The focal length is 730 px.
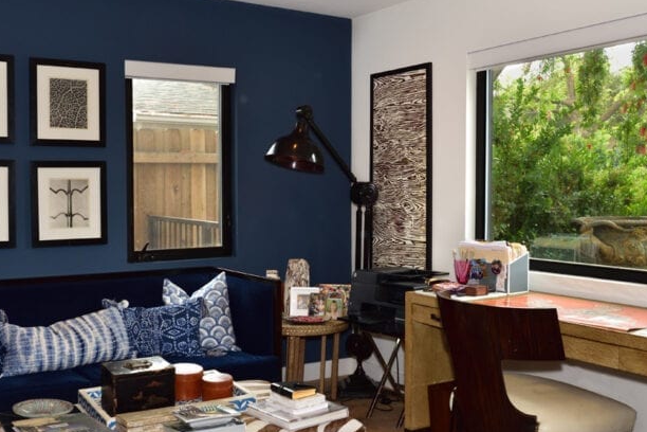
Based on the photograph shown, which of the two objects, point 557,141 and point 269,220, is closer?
point 557,141

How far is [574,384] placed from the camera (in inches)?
148

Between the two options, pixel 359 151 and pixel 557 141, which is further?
pixel 359 151

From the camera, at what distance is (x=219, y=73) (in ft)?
14.6

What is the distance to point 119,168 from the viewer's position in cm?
410

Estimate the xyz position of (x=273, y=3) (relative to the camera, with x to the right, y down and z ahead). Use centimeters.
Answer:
(-32, -134, 463)

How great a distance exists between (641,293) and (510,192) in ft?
3.13

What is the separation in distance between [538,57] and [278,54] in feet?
5.39

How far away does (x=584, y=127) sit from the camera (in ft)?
12.6

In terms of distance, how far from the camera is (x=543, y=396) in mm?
2985

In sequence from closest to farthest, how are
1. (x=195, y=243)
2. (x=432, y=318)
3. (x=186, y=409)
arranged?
(x=186, y=409) → (x=432, y=318) → (x=195, y=243)

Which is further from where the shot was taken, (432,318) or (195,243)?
(195,243)

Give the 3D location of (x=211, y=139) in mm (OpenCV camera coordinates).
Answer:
(-704, -483, 4548)

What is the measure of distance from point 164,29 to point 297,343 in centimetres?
202

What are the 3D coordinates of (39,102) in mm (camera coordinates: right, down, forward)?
(-1529, -614, 3802)

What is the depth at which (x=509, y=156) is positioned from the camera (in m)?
4.19

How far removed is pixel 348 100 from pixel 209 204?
1261mm

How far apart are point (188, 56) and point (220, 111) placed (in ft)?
1.32

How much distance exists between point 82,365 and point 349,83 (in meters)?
2.69

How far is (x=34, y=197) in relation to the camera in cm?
379

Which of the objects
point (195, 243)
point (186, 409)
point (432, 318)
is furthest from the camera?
point (195, 243)

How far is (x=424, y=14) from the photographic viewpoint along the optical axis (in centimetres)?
452

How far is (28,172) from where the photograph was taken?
380 centimetres
